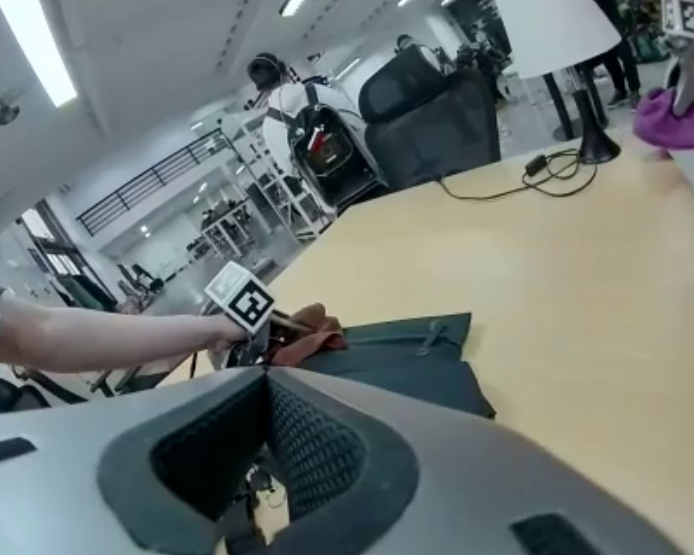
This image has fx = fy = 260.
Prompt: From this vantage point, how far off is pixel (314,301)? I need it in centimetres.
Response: Somewhere near 63.3 centimetres.

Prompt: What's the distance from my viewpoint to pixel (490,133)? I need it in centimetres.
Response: Its depth is about 68.2 centimetres.

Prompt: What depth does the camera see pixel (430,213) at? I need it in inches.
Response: I'd estimate 26.7 inches.

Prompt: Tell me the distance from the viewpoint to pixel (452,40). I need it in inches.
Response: About 163.3 inches from the camera.

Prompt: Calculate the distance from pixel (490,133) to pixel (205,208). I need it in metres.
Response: I'd say 3.882 metres.

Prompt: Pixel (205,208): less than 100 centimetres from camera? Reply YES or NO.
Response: NO

